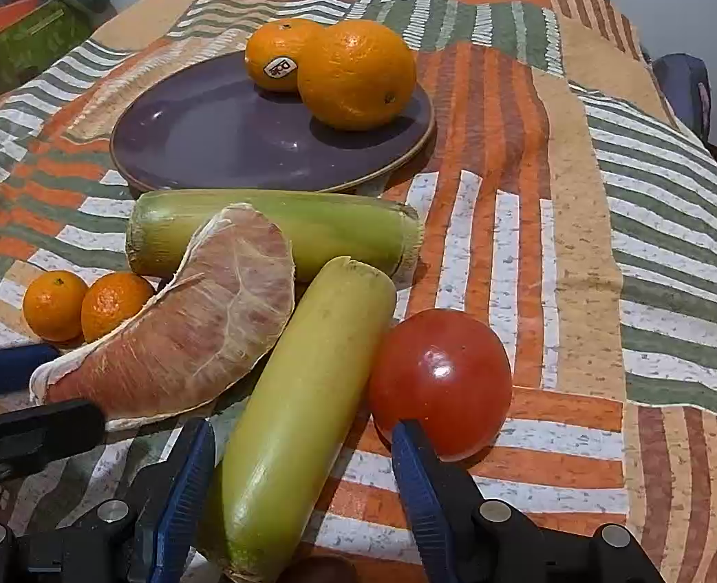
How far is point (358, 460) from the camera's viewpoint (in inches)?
5.37

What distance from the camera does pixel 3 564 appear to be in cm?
4.2

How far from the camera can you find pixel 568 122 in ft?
0.80

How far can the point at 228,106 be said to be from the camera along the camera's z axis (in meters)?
0.26

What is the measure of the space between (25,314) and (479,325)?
0.19 metres

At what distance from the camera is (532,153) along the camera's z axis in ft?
0.73

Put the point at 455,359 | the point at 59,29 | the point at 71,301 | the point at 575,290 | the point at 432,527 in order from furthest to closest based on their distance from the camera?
the point at 59,29, the point at 575,290, the point at 71,301, the point at 455,359, the point at 432,527

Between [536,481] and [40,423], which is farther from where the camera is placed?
[536,481]

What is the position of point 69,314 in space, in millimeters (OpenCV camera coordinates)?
(-121, 8, 150)

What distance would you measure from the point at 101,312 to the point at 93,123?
0.22 meters

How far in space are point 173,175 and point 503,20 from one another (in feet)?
1.08

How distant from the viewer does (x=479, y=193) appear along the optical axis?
0.677 ft

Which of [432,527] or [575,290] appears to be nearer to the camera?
[432,527]

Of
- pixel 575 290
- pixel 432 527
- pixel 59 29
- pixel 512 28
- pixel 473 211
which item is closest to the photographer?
pixel 432 527

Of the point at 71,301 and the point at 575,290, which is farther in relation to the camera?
the point at 575,290

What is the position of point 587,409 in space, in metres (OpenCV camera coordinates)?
(0.090, 0.043, 0.143)

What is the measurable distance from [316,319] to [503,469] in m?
0.08

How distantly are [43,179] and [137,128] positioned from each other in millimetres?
80

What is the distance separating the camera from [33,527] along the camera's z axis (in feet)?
0.33

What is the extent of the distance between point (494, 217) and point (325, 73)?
4.33 inches

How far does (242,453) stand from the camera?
108 mm

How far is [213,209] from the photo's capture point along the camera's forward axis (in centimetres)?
14.4

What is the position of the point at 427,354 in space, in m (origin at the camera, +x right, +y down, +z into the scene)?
(0.021, 0.018, 0.124)
